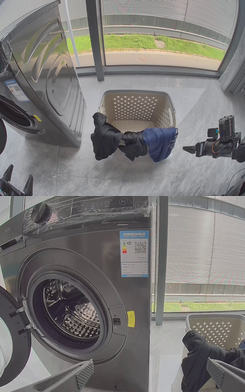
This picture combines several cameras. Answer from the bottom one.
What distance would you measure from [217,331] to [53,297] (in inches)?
38.69

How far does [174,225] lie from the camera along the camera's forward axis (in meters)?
0.88

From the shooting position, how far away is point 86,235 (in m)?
0.28

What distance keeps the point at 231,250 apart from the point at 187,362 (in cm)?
115.9

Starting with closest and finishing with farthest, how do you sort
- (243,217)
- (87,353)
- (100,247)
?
1. (100,247)
2. (87,353)
3. (243,217)

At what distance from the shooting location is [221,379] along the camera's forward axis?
0.06 metres

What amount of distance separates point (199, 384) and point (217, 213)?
129.7 centimetres

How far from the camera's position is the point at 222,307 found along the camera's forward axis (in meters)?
1.06

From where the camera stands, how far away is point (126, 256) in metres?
0.28

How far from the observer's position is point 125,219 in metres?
0.25

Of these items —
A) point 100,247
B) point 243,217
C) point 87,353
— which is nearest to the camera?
point 100,247

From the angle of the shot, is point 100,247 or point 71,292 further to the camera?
point 71,292

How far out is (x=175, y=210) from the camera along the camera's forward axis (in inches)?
32.54

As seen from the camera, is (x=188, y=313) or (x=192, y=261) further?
(x=188, y=313)

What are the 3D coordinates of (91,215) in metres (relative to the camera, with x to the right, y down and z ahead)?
(-0.078, -0.180, 0.253)

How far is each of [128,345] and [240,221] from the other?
4.739ft

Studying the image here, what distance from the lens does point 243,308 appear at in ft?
3.29

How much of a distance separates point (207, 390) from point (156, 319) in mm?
700

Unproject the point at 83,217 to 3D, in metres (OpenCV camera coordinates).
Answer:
(-0.098, -0.178, 0.259)

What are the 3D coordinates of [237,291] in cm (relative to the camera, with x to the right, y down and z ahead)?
(124.9, -5.5, 95.5)

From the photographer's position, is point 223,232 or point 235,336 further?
point 223,232

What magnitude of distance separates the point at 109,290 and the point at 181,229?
3.062 ft

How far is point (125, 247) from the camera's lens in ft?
0.89
